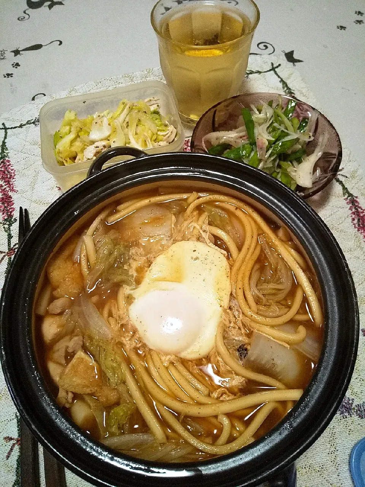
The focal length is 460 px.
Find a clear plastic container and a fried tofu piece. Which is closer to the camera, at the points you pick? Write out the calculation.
Clear plastic container: at (90, 109), depth ≈ 38.8 cm
Fried tofu piece: at (65, 271), depth ≈ 26.0 cm
Comparison: 26.0 < 38.8
Closer: fried tofu piece
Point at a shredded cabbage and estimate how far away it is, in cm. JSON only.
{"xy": [112, 131], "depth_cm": 36.4}
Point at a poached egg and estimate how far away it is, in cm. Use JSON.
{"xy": [182, 300], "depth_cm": 25.9}
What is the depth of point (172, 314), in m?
0.257
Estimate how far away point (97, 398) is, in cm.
23.9
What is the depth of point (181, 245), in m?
0.272
